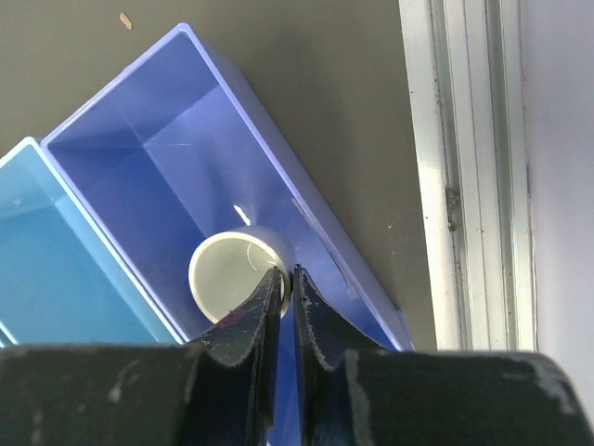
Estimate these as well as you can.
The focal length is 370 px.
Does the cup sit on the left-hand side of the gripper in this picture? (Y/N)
Y
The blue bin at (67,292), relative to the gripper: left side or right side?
Left
